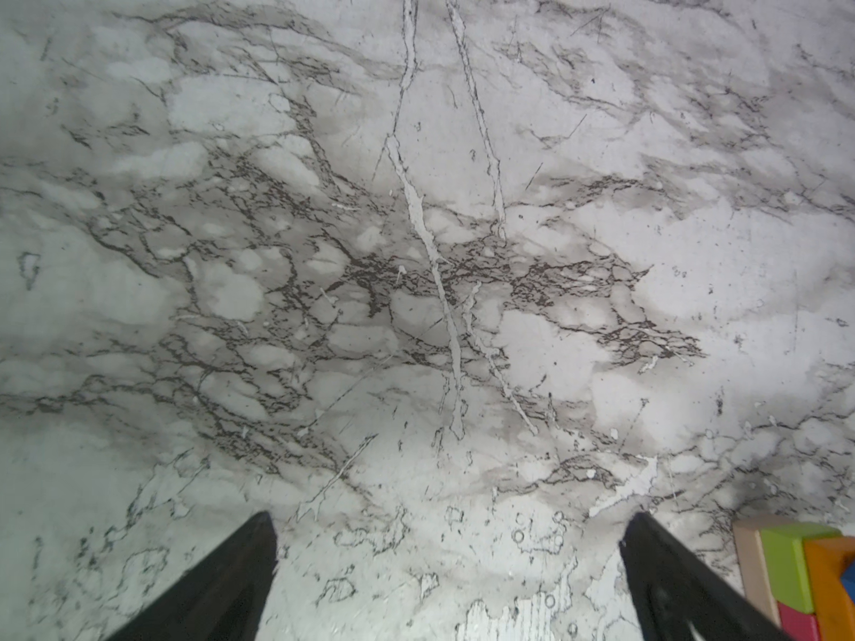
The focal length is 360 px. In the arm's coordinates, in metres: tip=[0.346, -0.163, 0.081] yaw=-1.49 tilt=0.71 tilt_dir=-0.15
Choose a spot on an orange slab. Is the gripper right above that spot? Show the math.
Orange slab: pixel (831, 566)
Where the gripper would land: (413, 482)
Error right in the image ~ 0.177 m
Error up in the image ~ -0.031 m
Image right, in the arm's axes = (cos(yaw), sin(yaw)) = (cos(-1.49), sin(-1.49)) = (0.081, -0.997)
Image up, in the arm's axes = (-sin(yaw), cos(yaw)) = (0.997, 0.081)
Move = error right * image right + error up * image up = 0.177 * (0.081, -0.997) + (-0.031) * (0.997, 0.081) = (-0.017, -0.179) m
Target = tip + move = (0.346, -0.163) + (-0.017, -0.179) = (0.329, -0.342) m
Length of the move = sqrt((-0.017)**2 + (-0.179)**2) = 0.180 m
Lined up (within 0.02 m)? 0.180 >= 0.02, so no
